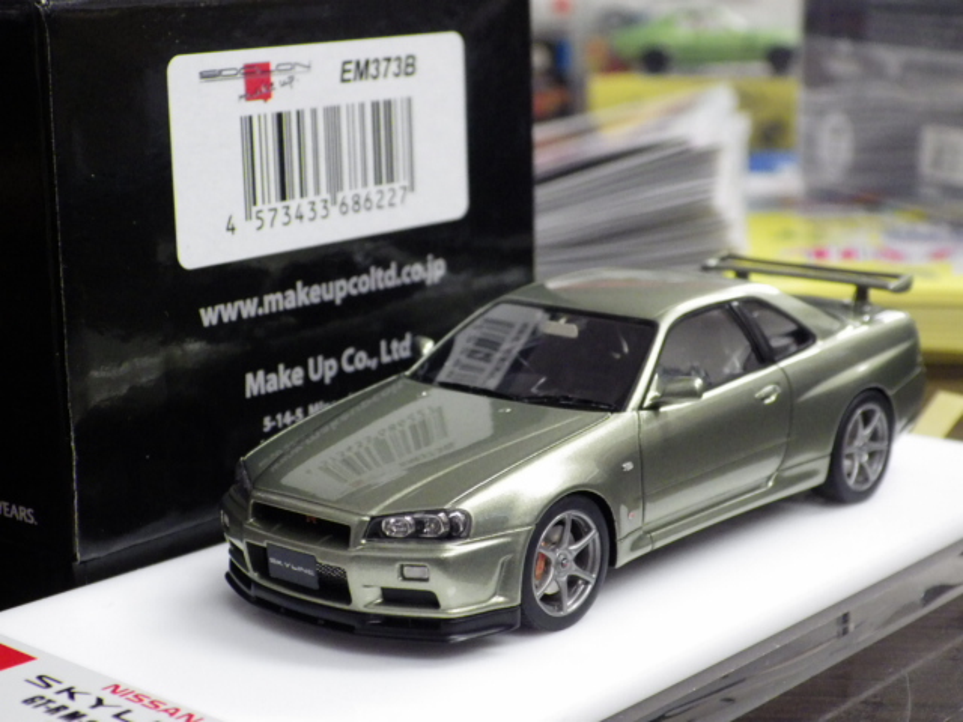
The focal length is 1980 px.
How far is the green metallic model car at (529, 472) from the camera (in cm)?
24.2
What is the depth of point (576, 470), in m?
0.226
